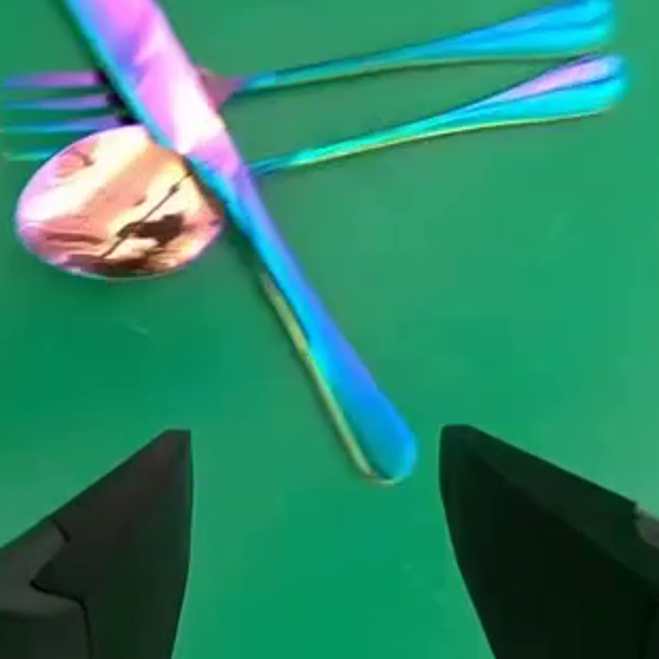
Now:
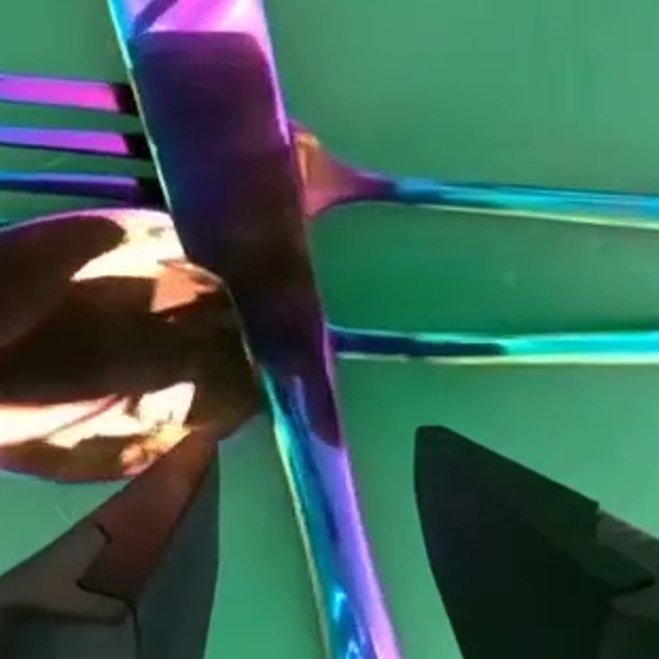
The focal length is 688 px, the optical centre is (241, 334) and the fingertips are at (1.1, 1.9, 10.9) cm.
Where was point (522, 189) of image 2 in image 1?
[319, 65]
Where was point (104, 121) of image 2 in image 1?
[94, 90]
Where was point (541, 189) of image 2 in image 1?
[329, 63]
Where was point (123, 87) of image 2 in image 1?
[99, 70]
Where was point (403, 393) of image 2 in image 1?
[295, 190]
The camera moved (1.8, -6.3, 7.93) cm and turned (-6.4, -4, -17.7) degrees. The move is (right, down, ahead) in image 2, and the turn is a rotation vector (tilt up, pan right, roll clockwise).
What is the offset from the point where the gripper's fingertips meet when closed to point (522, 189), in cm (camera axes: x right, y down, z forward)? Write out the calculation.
Same point in image 1: (319, 65)
Lens distortion: small
Without the rotation = (319, 65) rotated by (6.4, 4, 17.7) degrees = (469, 16)
Parallax in y = 16 − 189 = -173 px
Pixels from centre = 16 − 334 = -318 px
Depth = (focal length × move down − pixels from centre × move ahead) ÷ parallax = (688 × (-6.3) − (-318) × 7.93) ÷ (-173) = (-4334.4 − (-2521.74)) ÷ (-173) = -1812.66 ÷ (-173) = 10.5 cm
Right of the camera = (x − centre x) × depth ÷ focal length = (522 − 241) × 10.5 ÷ 688 = 4.3 cm
Down from the camera = (y − centre y) × depth ÷ focal length = (189 − 334) × 10.5 ÷ 688 = -2.2 cm
Offset = (right, down, depth) − fingertips = (4.3, -2.2, 10.5) − (1.1, 1.9, 10.9) = (3.2, -4.1, -0.4) cm
Between the fingers? no
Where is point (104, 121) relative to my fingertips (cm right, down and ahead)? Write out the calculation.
Same point in image 1: (94, 90)
Lens distortion: small
Without the rotation = (94, 90) rotated by (6.4, 4, 17.7) degrees = (233, -25)
Parallax in y = -25 − 121 = -146 px
Pixels from centre = -25 − 334 = -359 px
Depth = (focal length × move down − pixels from centre × move ahead) ÷ parallax = (688 × (-6.3) − (-359) × 7.93) ÷ (-146) = (-4334.4 − (-2846.87)) ÷ (-146) = -1487.53 ÷ (-146) = 10.2 cm
Right of the camera = (x − centre x) × depth ÷ focal length = (104 − 241) × 10.2 ÷ 688 = -2.0 cm
Down from the camera = (y − centre y) × depth ÷ focal length = (121 − 334) × 10.2 ÷ 688 = -3.2 cm
Offset = (right, down, depth) − fingertips = (-2.0, -3.2, 10.2) − (1.1, 1.9, 10.9) = (-3.1, -5.1, -0.7) cm
Between the fingers? no
